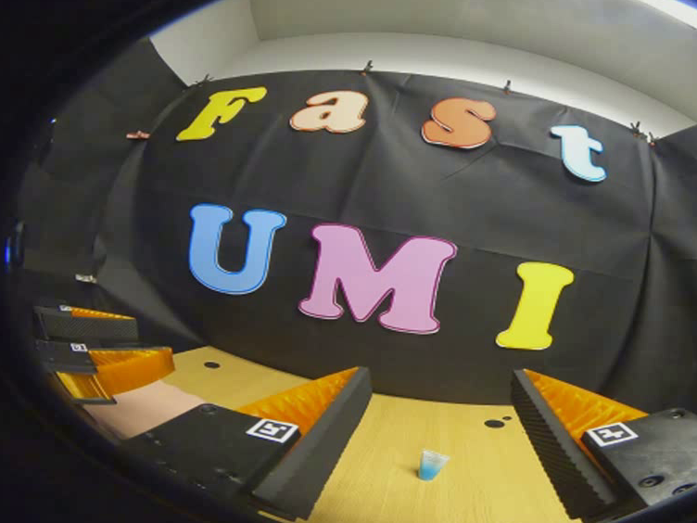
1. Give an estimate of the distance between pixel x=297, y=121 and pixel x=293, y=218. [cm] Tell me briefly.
From pixel x=297, y=121 to pixel x=293, y=218 it is 34.9 centimetres.
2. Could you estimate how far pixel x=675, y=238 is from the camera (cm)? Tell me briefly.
The camera is separated from pixel x=675, y=238 by 39.2 centimetres.
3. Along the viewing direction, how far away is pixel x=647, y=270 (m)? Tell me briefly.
Pixel x=647, y=270 has a depth from the camera of 0.478 metres.
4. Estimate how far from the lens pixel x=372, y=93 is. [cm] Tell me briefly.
Looking through the camera, pixel x=372, y=93 is about 71.2 centimetres away.
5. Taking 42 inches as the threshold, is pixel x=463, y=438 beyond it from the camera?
no
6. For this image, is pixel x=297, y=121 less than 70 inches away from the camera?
yes
